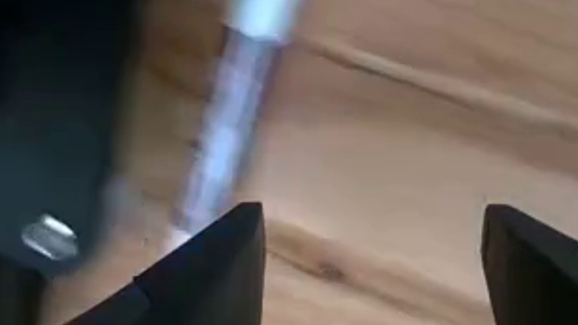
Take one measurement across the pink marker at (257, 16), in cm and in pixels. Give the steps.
Actual span ≈ 1.3 cm
Edges: (231, 8), (290, 26)
Span in pixels = √((290 − 231)² + (26 − 8)²) = 62 px
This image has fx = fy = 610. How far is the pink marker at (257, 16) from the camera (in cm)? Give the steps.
Distance = focal length × actual span / span in pixels = 610 × 1.3 / 62 = 12.8 cm
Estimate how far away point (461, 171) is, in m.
0.127
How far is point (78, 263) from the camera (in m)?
0.132
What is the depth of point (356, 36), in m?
0.126
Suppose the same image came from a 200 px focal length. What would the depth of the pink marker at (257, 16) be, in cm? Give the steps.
Distance = focal length × actual span / span in pixels = 200 × 1.3 / 62 = 4.2 cm
